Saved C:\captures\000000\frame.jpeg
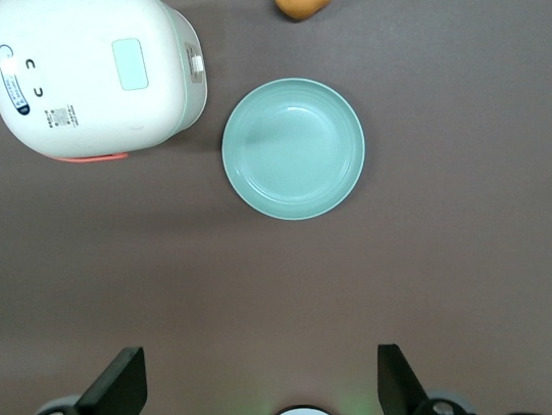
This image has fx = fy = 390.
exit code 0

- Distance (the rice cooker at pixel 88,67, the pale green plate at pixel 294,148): 11 inches
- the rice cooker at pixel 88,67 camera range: 15 inches
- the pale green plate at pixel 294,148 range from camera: 22 inches
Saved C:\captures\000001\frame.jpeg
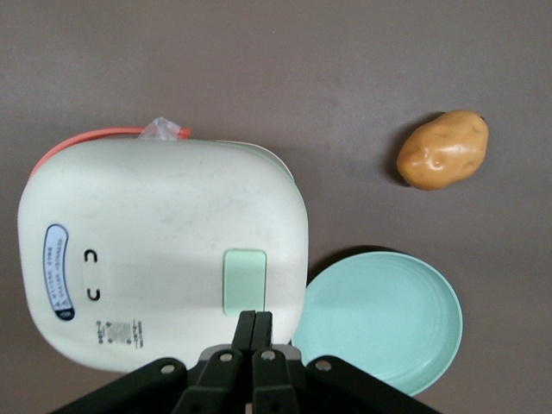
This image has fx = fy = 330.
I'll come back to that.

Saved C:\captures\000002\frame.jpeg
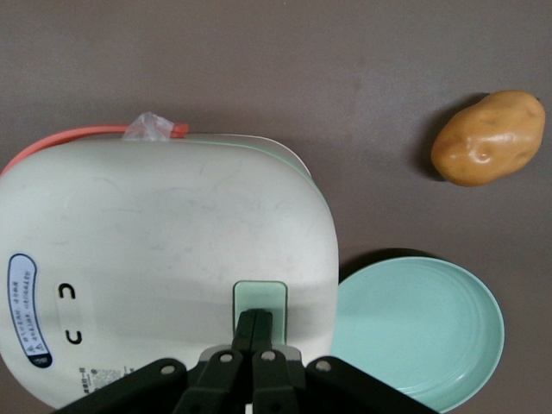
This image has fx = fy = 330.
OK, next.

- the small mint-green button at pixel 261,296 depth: 6 inches
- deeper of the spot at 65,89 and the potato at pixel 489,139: the spot at 65,89
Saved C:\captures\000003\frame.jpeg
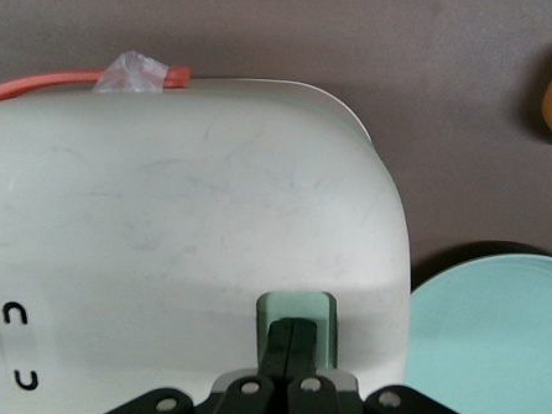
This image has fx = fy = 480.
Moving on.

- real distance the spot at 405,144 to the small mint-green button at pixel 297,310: 8 inches
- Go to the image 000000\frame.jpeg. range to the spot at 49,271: 25 inches
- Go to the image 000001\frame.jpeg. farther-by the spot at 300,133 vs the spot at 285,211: 7 inches
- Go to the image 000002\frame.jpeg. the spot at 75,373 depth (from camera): 7 inches
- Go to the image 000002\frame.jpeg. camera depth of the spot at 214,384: 4 inches
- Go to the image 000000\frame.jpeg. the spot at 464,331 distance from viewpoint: 25 inches
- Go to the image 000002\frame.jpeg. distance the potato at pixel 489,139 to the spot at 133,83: 12 inches
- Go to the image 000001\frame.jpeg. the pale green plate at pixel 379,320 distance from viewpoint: 16 inches
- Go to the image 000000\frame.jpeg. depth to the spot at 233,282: 25 inches
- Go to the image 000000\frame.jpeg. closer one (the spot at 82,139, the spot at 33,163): the spot at 82,139
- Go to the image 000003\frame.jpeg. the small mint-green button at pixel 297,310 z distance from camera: 6 inches
